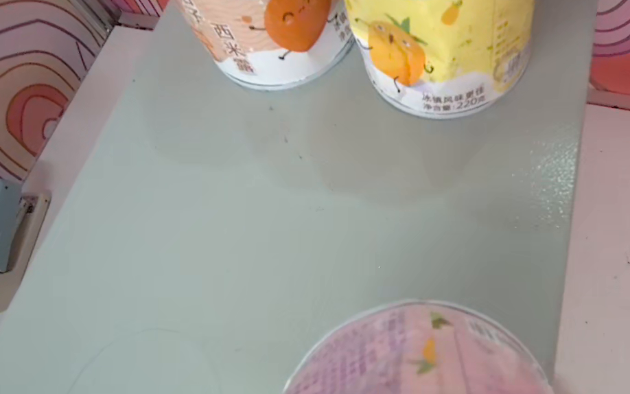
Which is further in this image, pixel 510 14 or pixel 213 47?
pixel 213 47

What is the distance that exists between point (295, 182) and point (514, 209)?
90 millimetres

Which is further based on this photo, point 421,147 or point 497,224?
point 421,147

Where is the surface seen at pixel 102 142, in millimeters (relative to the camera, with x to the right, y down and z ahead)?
(-91, -22, 237)

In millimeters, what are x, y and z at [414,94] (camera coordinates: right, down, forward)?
(41, -39, 186)

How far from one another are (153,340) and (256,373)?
0.04m

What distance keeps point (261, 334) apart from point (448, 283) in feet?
0.23

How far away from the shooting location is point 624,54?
510mm

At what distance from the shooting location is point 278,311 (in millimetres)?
178

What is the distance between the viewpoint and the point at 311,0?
7.50 inches

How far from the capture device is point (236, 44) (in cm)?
20.3

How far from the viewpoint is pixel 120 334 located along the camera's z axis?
0.19m

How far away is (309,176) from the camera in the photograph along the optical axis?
0.20m

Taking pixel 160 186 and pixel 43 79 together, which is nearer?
pixel 160 186

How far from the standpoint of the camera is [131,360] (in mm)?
188

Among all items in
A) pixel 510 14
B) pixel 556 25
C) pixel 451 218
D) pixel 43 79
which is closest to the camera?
pixel 510 14

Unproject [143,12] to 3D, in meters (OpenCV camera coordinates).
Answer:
(-0.261, -0.276, 0.845)

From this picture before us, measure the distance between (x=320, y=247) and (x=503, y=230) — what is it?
0.07 meters

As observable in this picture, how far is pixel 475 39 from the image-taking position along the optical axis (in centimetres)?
15.4

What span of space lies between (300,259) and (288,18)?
0.09 metres

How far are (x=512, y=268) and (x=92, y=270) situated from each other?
0.17 m

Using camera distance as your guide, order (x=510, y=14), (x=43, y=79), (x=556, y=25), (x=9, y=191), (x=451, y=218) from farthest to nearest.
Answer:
(x=43, y=79) → (x=9, y=191) → (x=556, y=25) → (x=451, y=218) → (x=510, y=14)

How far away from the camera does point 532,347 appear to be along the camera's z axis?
5.64 inches
